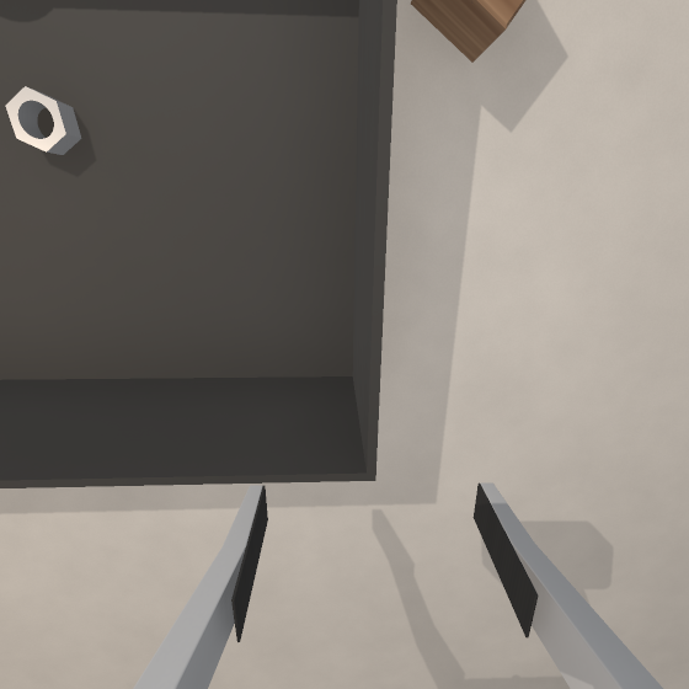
[request] Which is further off, pixel x=663, y=496 or pixel x=544, y=67?
A: pixel x=663, y=496
B: pixel x=544, y=67
[reply] A
[request] Is pixel x=681, y=674 further away from the camera than pixel x=436, y=80?
A: Yes
B: No
[reply] A
[request] Work out how far pixel x=608, y=287 is from the camera's viewpoint.
A: 0.191 m
B: 0.097 m
[reply] A
